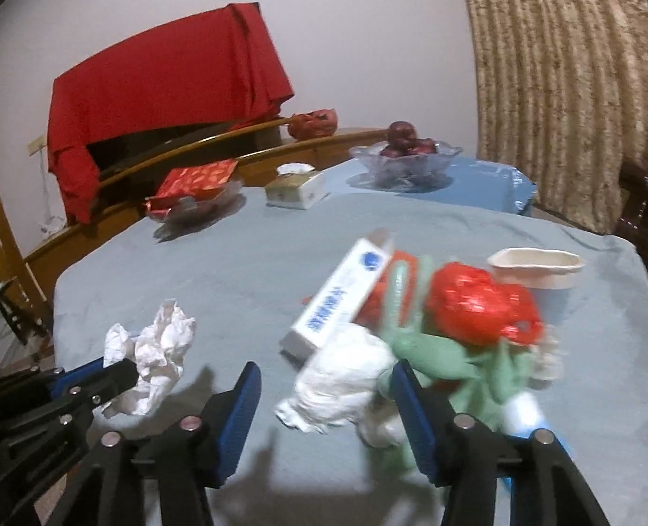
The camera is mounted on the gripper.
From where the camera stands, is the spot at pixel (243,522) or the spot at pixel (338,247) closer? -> The spot at pixel (243,522)
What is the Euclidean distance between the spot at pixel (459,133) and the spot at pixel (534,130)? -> 655mm
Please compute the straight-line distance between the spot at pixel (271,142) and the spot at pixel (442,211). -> 1155mm
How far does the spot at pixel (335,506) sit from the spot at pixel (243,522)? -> 59mm
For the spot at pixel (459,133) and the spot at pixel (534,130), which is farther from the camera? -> The spot at pixel (459,133)
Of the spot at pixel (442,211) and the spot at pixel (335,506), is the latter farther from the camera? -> No
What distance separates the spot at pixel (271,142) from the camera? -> 1353mm
